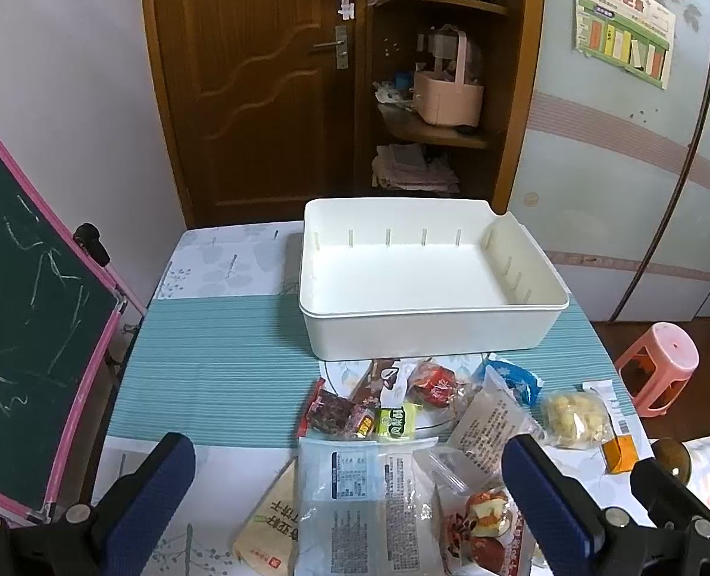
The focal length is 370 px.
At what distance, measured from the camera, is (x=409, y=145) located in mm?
1425

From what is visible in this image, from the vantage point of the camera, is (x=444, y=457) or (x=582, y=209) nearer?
(x=444, y=457)

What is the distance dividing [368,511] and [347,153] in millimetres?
1498

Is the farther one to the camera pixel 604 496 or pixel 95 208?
pixel 95 208

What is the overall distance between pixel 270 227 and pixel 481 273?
36.6 centimetres

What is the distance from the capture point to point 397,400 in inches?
13.72

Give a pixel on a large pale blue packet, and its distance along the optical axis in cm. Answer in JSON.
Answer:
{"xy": [365, 513], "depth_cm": 25.5}

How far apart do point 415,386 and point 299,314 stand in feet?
0.611

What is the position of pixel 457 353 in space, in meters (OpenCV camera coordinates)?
(0.122, 0.077, 0.420)

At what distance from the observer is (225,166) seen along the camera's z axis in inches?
60.47

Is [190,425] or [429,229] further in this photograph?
[429,229]

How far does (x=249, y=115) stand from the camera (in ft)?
4.566

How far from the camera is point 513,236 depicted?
509 millimetres

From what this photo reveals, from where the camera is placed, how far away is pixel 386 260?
560 millimetres

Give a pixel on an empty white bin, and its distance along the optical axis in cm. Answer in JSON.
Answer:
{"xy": [430, 288], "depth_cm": 51.8}

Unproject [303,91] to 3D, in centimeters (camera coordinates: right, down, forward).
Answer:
(-20.3, -81.3, 134.0)

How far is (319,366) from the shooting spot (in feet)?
1.343

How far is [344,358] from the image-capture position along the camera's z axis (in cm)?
40.7

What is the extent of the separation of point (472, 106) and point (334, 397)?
96.9cm
